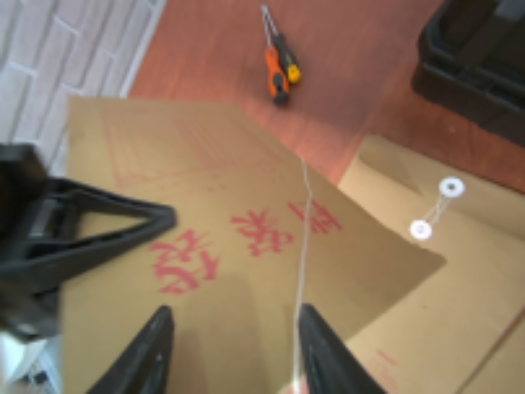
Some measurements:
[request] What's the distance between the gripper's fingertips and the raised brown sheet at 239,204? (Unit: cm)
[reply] Close to 9.6 cm.
